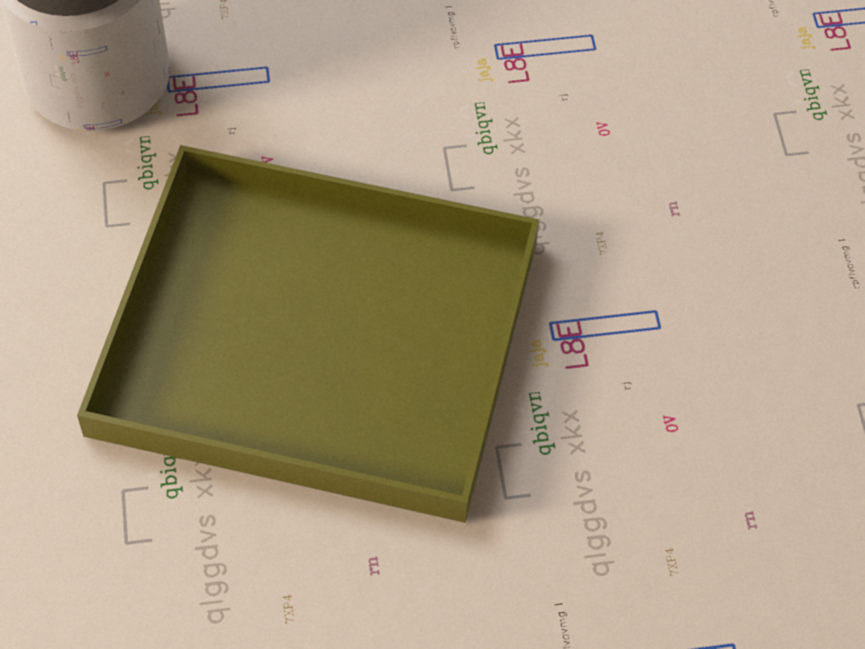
I'm curious how wide the tray is. Measure in centimeters. Tell me briefly.

Around 17.9 centimeters across.

Please tell me the depth of the tray as seen from the camera. Measure in centimeters. Answer in a sentence.

Its depth is about 89.6 centimeters.

